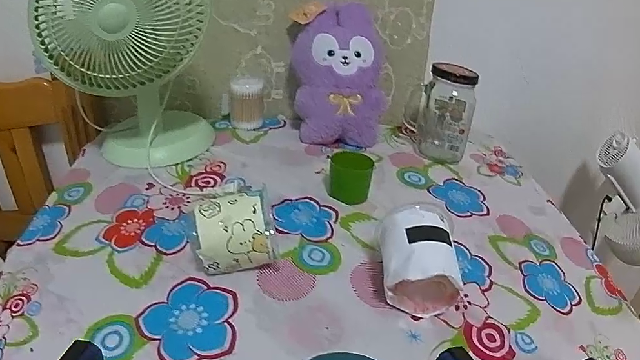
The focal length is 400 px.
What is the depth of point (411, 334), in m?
0.307
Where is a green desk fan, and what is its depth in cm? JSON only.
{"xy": [124, 37], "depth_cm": 37.7}
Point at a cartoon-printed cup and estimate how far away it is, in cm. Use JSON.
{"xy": [233, 231], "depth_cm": 32.8}
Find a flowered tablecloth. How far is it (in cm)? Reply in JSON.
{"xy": [197, 322], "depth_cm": 31.7}
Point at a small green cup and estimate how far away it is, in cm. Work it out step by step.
Location: (351, 177)
Edges: (328, 172), (371, 182)
Apparent span = sqrt((371 - 328)**2 + (182 - 172)**2) = 44 px
Actual span ~ 5.1 cm
Distance from the camera = focal length * actual span / apparent span = 400 * 5.1 / 44 = 46.4 cm
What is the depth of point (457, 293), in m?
0.291
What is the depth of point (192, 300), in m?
0.336
